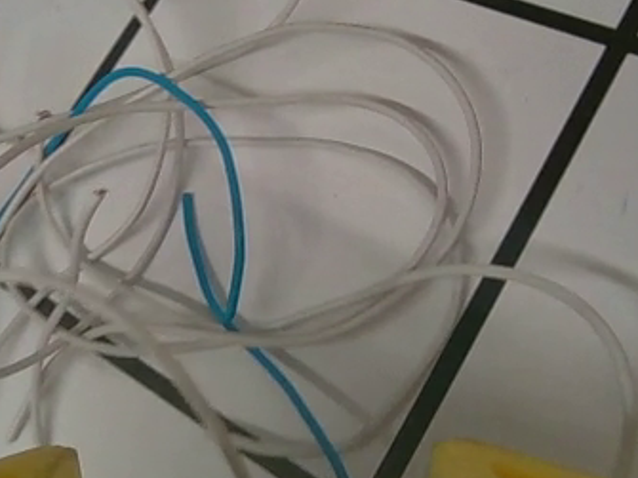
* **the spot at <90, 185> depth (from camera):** 16.3 cm
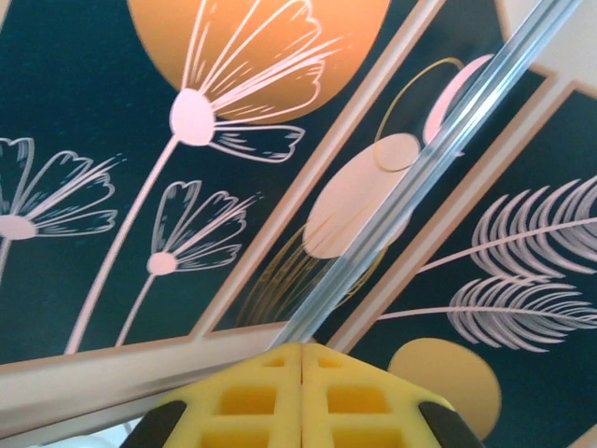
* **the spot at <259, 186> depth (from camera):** 42.6 cm
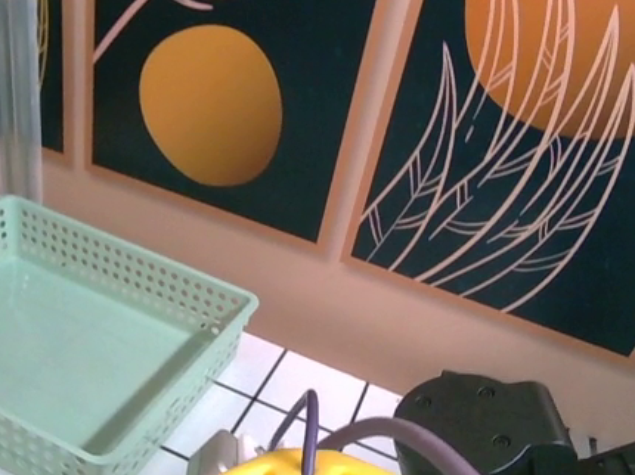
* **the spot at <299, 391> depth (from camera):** 61.3 cm
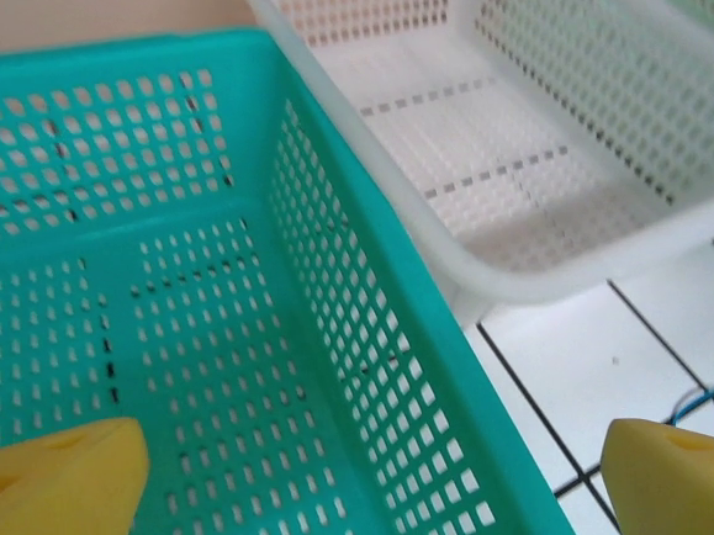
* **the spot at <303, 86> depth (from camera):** 24.5 cm
